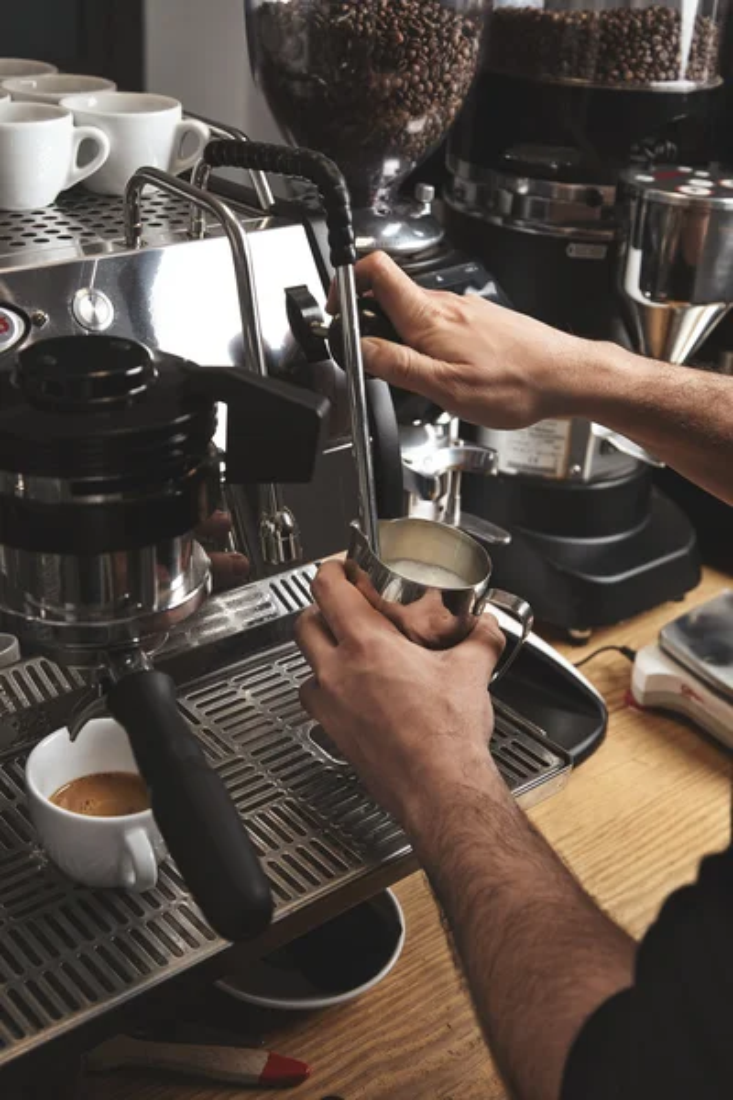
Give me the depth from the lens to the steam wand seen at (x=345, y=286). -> 36.2 inches
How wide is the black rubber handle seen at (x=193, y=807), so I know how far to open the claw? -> 1.2 inches
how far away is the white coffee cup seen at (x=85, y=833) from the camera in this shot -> 34.8 inches
